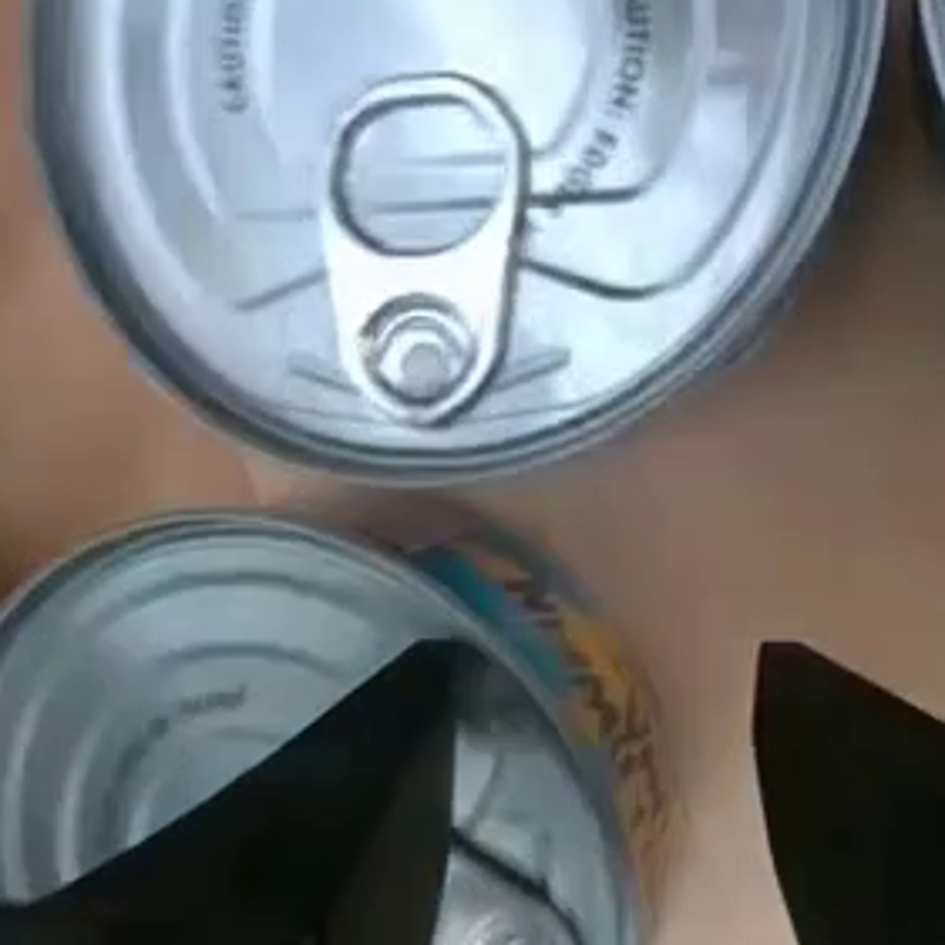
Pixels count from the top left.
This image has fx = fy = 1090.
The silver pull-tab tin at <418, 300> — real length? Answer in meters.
0.032 m.

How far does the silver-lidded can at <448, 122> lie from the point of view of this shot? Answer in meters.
0.102 m.

